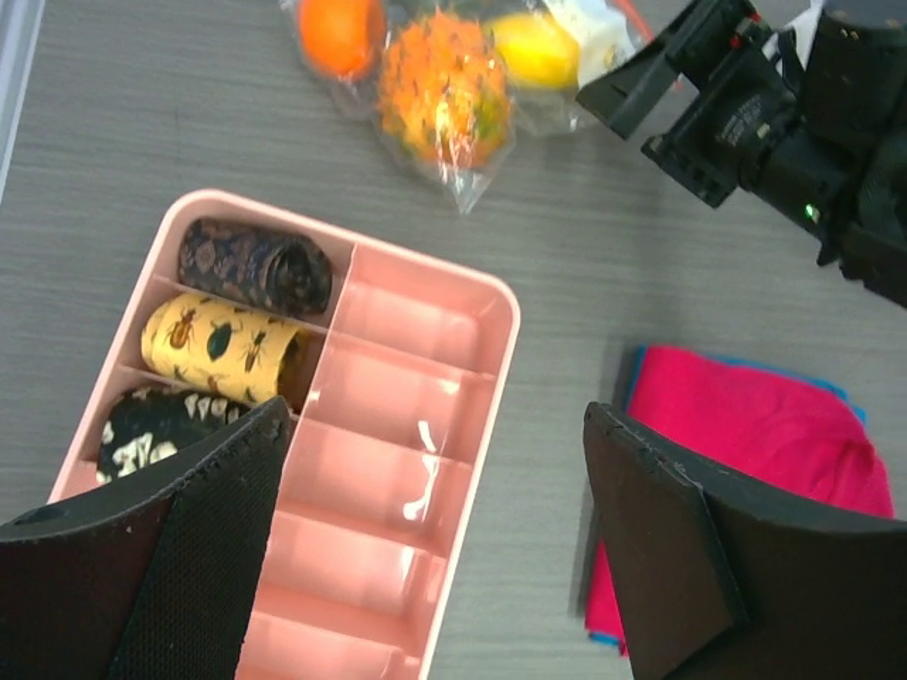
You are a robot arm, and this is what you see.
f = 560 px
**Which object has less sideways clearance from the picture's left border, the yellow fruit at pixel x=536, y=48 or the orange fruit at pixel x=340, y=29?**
the orange fruit

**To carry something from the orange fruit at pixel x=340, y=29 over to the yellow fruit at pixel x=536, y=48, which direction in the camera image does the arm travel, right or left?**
right

